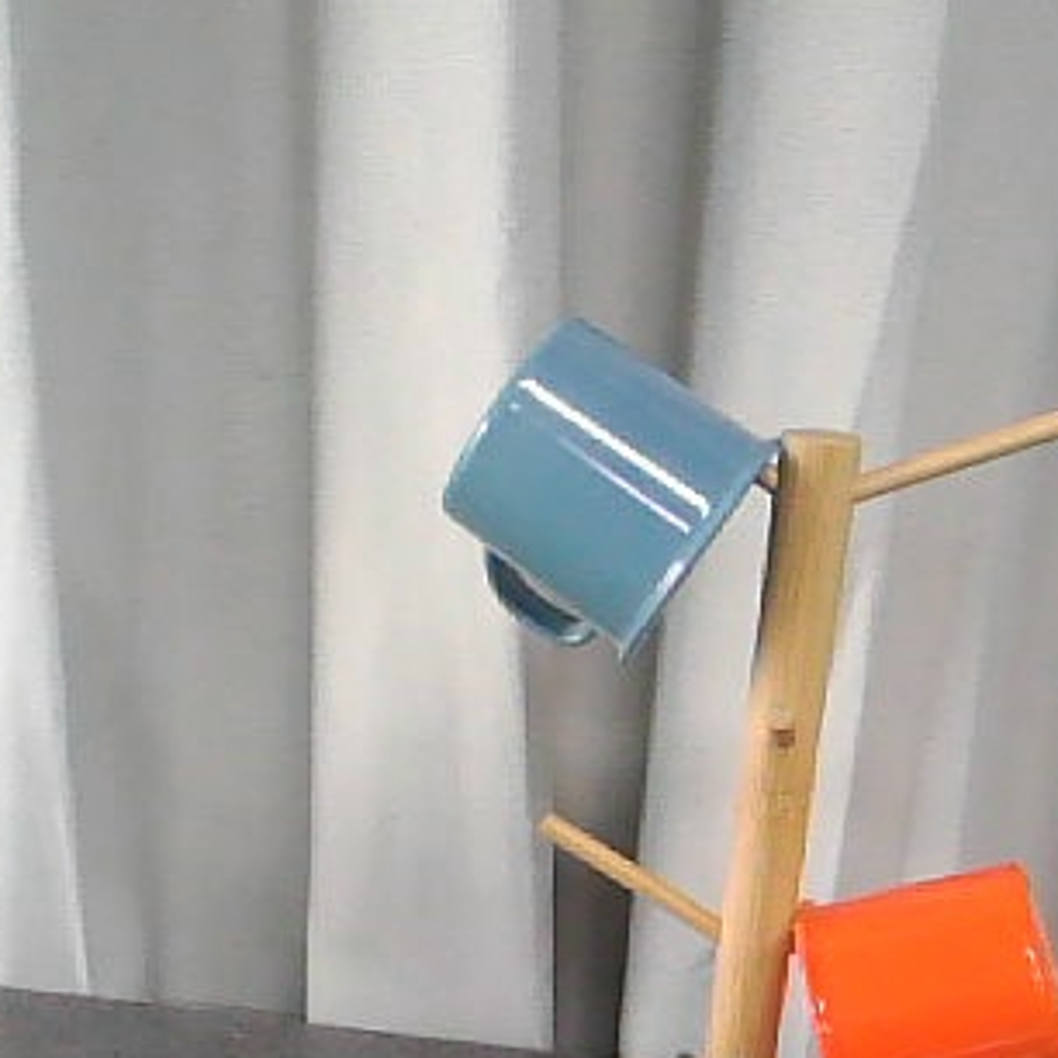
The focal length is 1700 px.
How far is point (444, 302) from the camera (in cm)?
59.9
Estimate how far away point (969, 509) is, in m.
0.609
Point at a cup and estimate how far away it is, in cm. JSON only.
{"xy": [592, 482], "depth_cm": 44.4}
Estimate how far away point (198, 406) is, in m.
0.644
